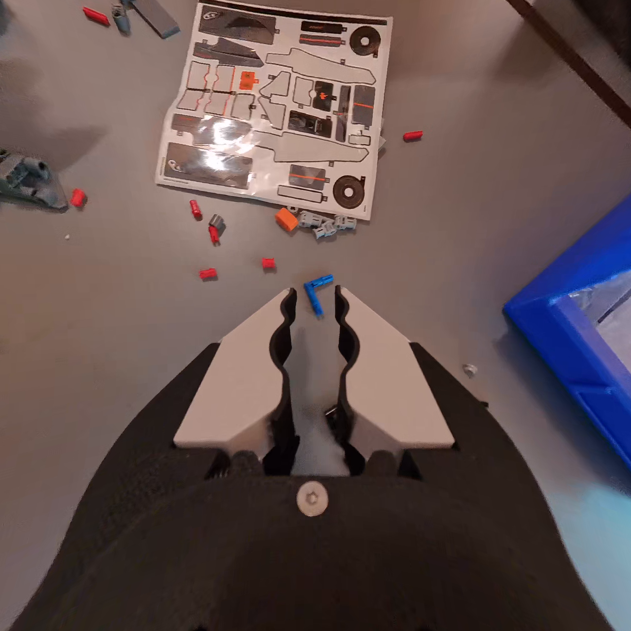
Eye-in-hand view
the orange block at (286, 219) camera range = 18.3 centimetres
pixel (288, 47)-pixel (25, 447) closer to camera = pixel (25, 447)
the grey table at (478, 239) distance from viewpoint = 21.0 centimetres
